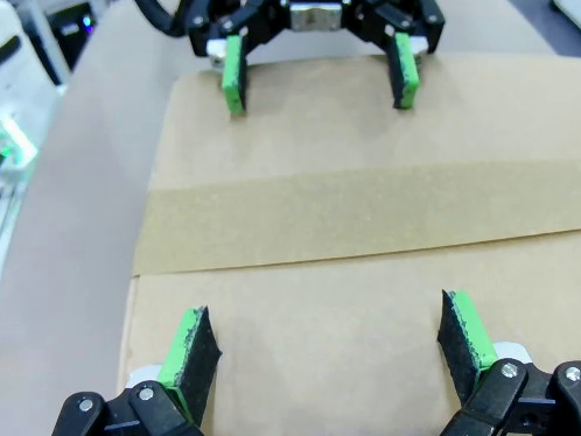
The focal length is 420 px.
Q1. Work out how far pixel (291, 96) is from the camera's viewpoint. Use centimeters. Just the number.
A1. 23.1

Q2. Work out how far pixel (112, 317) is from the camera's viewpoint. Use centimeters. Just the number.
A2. 28.2

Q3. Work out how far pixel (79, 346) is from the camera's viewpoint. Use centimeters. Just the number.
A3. 27.0

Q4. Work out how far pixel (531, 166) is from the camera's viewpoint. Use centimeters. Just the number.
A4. 19.0

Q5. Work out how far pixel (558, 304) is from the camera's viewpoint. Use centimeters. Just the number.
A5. 13.6

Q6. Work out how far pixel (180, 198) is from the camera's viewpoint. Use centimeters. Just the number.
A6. 19.8

